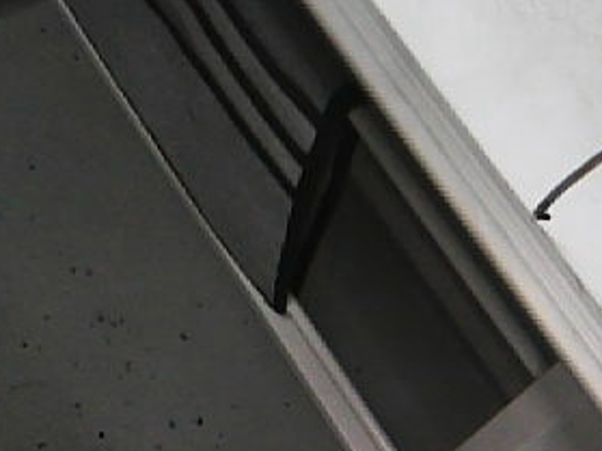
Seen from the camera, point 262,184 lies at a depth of 61 centimeters.
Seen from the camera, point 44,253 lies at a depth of 124 centimeters.
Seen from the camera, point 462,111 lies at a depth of 34 centimeters.
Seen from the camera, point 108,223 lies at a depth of 126 centimeters.
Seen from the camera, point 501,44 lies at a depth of 33 centimeters.
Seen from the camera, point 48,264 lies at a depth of 123 centimeters.
